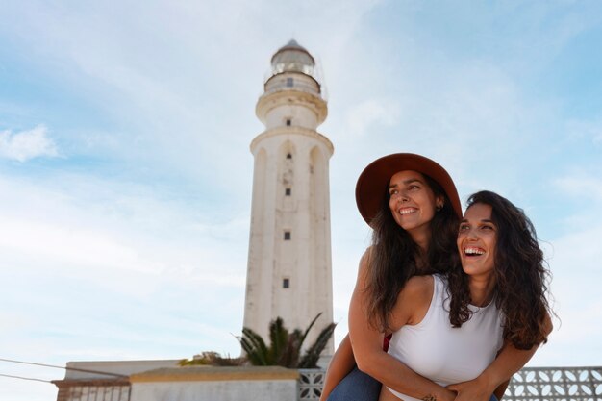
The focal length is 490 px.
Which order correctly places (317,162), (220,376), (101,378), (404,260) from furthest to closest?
(317,162) → (101,378) → (220,376) → (404,260)

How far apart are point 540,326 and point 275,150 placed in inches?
860

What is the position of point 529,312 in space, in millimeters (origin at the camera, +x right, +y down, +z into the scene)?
(848, 414, 1831)

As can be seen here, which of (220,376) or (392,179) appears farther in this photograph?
(220,376)

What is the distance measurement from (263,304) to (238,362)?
26.3 ft

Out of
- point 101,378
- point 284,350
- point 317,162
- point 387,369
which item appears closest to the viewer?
point 387,369

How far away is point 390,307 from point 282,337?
12.4 meters

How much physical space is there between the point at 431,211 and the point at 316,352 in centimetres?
1201

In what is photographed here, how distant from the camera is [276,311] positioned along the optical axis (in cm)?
2028

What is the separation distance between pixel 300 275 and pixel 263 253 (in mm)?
2046

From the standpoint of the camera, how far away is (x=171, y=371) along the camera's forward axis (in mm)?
8352

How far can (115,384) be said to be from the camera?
13711 millimetres

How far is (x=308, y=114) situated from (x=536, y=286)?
923 inches

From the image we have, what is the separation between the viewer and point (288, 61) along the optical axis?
89.8 ft

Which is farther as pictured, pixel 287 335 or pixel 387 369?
pixel 287 335

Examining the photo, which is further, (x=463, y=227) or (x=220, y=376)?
(x=220, y=376)

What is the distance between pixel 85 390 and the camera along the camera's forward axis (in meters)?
14.1

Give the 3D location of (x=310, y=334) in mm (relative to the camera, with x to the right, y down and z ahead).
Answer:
(369, 5406, 19938)

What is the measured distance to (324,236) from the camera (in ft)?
73.8

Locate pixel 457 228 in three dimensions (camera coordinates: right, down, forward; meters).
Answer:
(0.73, 0.13, 2.29)

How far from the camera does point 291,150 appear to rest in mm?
23594

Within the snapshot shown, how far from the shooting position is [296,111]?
24578 millimetres

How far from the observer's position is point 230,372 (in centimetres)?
821
